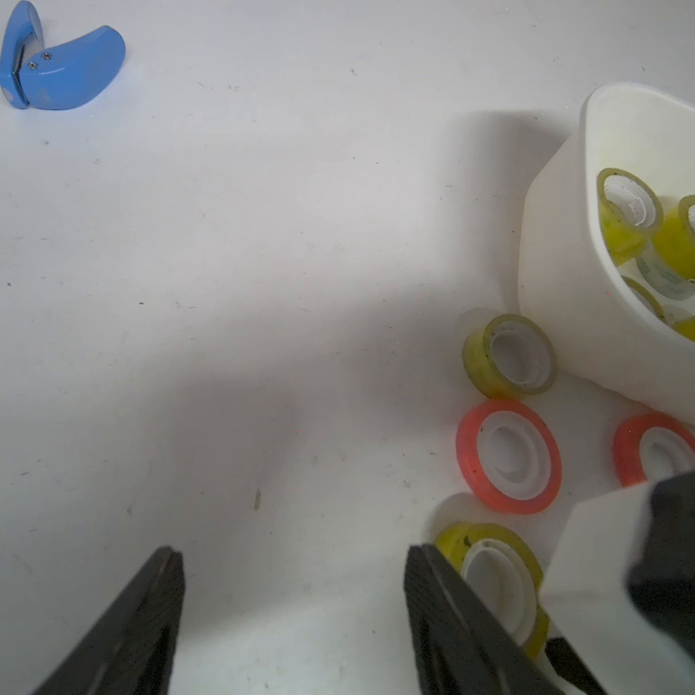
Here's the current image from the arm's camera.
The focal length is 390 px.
Input: To hold on to the yellow roll near [510, 365] for as long as possible while panning, which way should the camera go, left or right?
Output: Right
Input: Sliding the blue cutter near [55, 78] toward the yellow roll near [510, 365]? Push it left or right, as the camera sees it?
Output: Right
Input: Dragging the yellow tape near [626, 235] to the right in the image: toward the centre or away from the centre?
Output: Away from the centre
Input: Putting the yellow tape near [626, 235] and the blue cutter near [55, 78] in a lunchbox without changing their sideways order in the image, on which side does the yellow tape near [626, 235] end up: left or right?
Output: Right
Input: In a top-to-bottom list of what's in the photo, would the yellow tape near [626, 235] be placed after the blue cutter near [55, 78]?
Output: Yes
